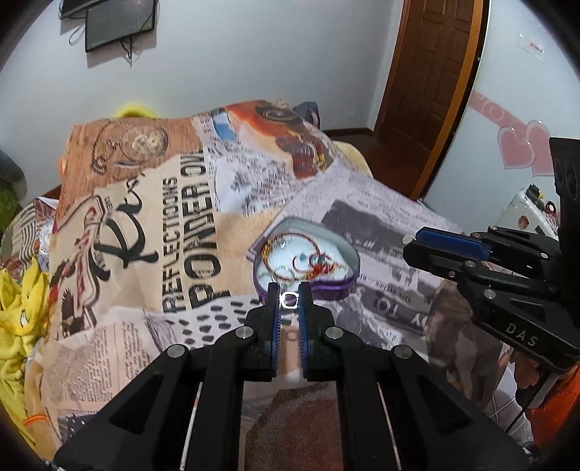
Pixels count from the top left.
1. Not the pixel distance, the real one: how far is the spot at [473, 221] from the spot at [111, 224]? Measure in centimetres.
138.3 cm
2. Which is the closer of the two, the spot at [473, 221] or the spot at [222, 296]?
the spot at [222, 296]
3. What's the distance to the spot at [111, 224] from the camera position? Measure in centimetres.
21.6 cm
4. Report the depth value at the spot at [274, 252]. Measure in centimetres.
22.6 cm
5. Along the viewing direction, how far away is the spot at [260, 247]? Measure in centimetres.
22.2 cm
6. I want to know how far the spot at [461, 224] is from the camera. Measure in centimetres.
98.1 cm
